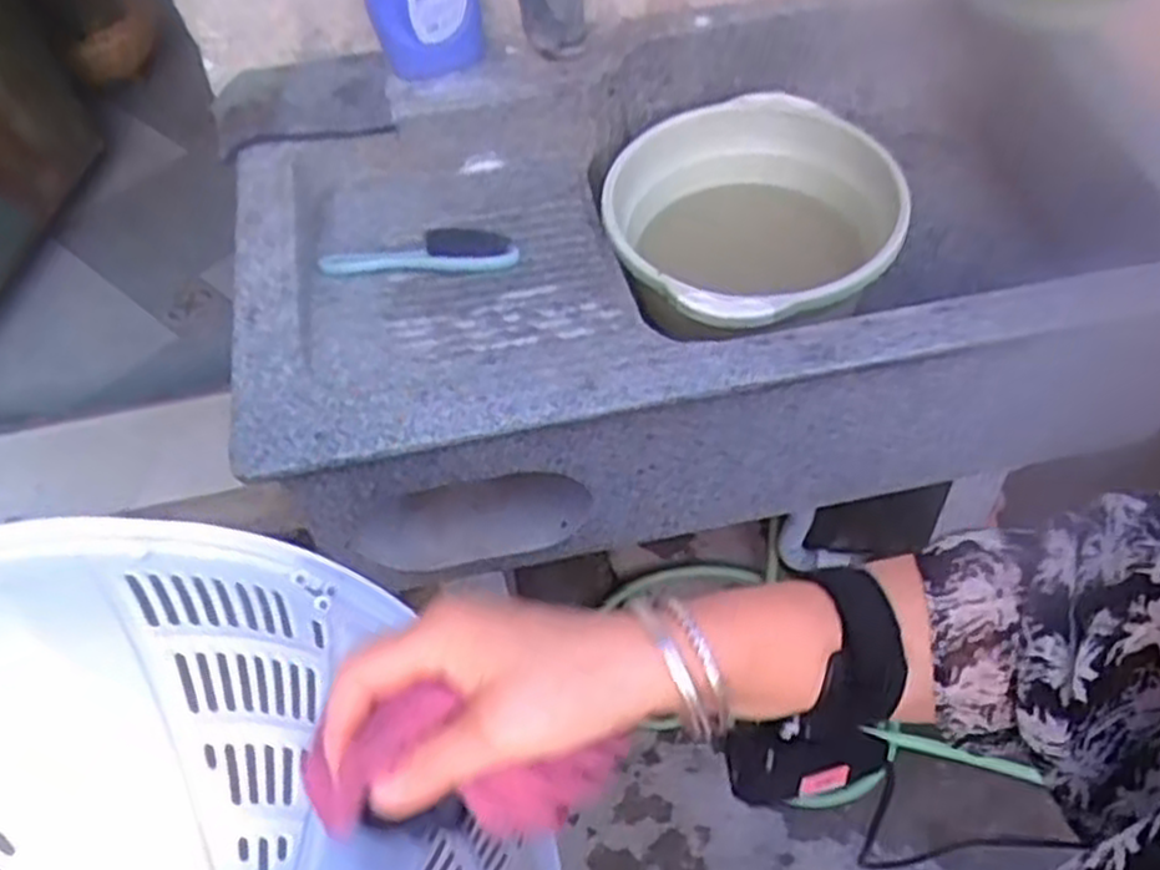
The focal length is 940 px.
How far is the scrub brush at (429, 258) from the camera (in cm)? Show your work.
Edge pixels: (322, 257), (520, 254)
Real size across the line of sight ≈ 18.7 cm
Apparent size = √((520 - 322)² + (257 - 254)²) = 198 px
Distance from the camera = focal length · real size / apparent size = 940 · 18.7 / 198 = 88.8 cm
